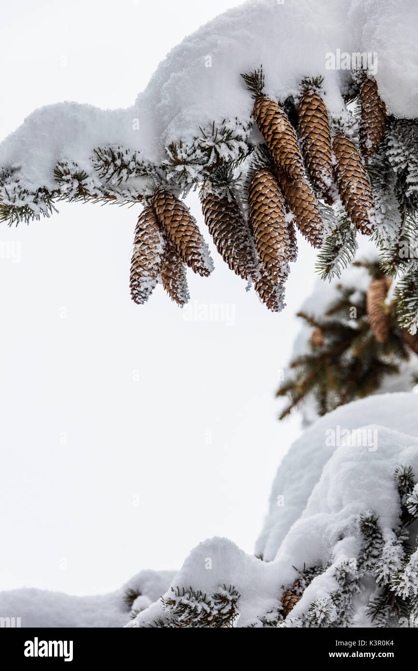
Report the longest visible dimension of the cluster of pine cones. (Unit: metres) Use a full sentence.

Taking its longest dimension, the cluster of pine cones measures about 0.332 metres.

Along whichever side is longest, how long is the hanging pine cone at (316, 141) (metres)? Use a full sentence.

In the real world, the longest dimension of the hanging pine cone at (316, 141) is about 0.126 metres.

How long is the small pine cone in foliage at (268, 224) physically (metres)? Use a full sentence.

Measured end to end, the small pine cone in foliage at (268, 224) is approximately 0.119 metres.

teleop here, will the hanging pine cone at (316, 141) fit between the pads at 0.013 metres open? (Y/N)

N.

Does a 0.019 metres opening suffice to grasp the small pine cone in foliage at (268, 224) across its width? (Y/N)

N.

